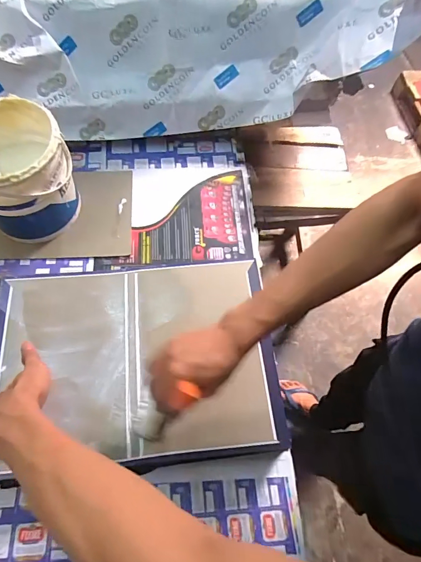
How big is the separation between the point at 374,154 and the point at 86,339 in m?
1.902

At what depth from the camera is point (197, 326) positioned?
578 millimetres

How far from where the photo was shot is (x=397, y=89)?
6.949ft

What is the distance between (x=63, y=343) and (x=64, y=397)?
78 mm

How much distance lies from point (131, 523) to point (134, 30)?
77.1cm

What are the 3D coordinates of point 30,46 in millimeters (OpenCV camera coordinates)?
(-341, -445, 631)

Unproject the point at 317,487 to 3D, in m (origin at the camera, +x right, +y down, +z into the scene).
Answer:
(0.374, 0.723, 1.316)

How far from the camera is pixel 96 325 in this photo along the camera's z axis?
1.822ft

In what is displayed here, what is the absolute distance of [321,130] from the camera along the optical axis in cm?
101.5

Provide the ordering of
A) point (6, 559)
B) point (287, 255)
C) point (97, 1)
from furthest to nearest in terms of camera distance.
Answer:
1. point (287, 255)
2. point (97, 1)
3. point (6, 559)

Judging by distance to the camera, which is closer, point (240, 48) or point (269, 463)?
point (269, 463)

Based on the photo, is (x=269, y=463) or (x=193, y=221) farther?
(x=193, y=221)

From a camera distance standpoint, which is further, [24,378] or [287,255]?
[287,255]

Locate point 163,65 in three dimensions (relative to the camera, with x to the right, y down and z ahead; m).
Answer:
(-0.096, -0.433, 0.688)

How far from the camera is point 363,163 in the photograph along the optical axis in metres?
1.884

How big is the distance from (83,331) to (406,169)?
1920 millimetres

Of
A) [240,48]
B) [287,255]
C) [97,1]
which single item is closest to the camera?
[97,1]

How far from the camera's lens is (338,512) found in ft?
4.190

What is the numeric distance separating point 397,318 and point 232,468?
1275 millimetres

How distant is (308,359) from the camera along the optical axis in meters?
1.467

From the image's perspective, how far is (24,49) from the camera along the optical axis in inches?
24.78

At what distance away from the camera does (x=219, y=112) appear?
0.739m

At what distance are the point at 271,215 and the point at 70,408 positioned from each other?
66.9cm
